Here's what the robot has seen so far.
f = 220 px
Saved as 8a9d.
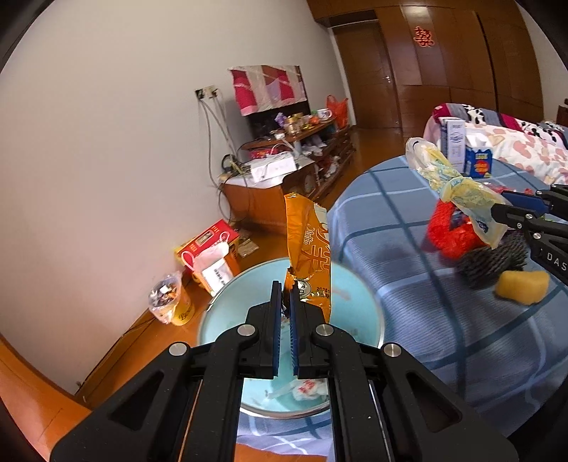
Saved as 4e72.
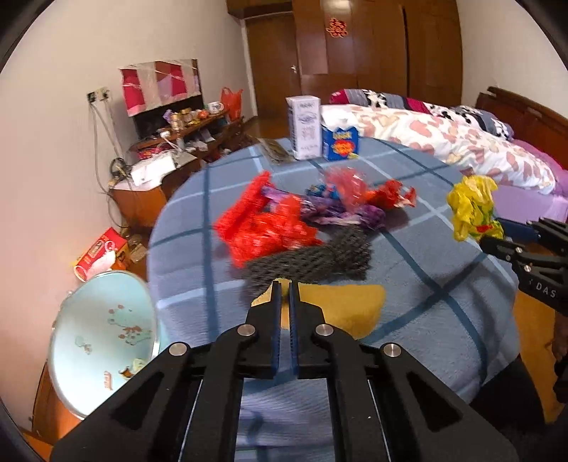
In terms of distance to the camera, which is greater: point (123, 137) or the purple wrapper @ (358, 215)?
point (123, 137)
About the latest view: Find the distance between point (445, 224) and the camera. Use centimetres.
about 24.9cm
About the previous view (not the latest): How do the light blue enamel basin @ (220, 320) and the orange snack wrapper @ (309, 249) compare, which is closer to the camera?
the orange snack wrapper
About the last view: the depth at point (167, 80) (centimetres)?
about 119.4cm
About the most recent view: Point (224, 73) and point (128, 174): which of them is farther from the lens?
point (224, 73)
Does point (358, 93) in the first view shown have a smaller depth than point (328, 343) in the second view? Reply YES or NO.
NO
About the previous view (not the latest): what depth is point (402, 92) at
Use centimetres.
about 246.5cm
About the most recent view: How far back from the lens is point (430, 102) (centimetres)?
about 238.5cm
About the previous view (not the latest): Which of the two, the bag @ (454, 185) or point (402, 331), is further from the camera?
point (402, 331)
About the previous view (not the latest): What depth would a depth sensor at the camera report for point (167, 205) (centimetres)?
about 115.6cm
